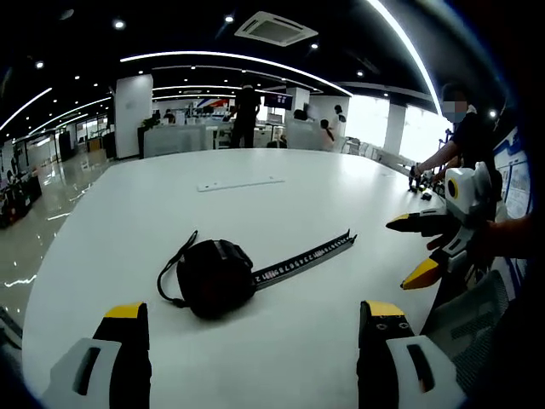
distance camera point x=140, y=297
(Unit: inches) 7.5 inches or so.
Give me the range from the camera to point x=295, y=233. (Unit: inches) Looks like 14.0 inches.
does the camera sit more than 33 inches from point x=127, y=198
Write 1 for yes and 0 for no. 0
